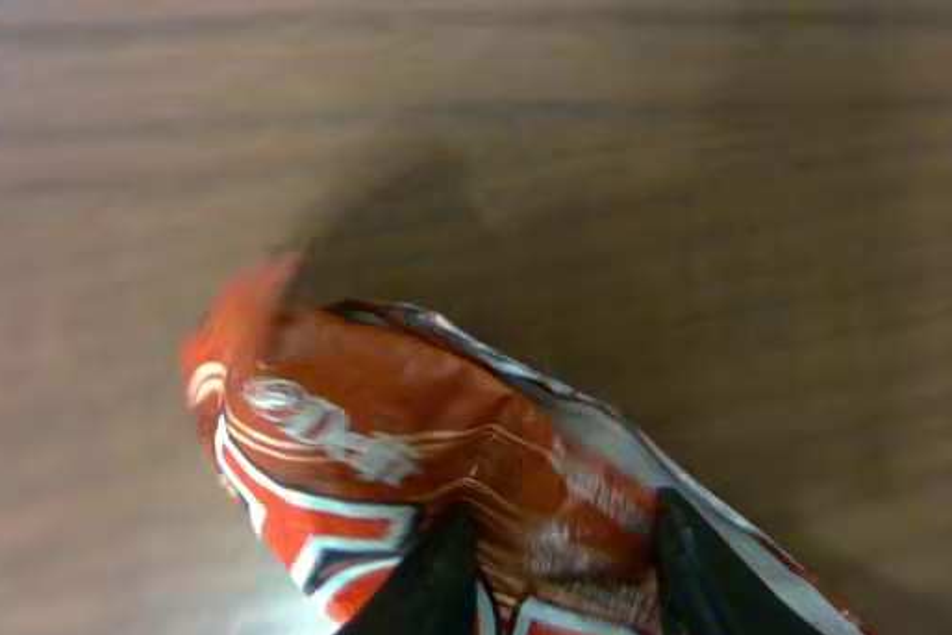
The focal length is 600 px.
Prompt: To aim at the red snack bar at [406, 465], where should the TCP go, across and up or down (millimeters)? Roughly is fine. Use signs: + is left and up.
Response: 19, 19

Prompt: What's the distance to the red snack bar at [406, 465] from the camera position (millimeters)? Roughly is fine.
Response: 85

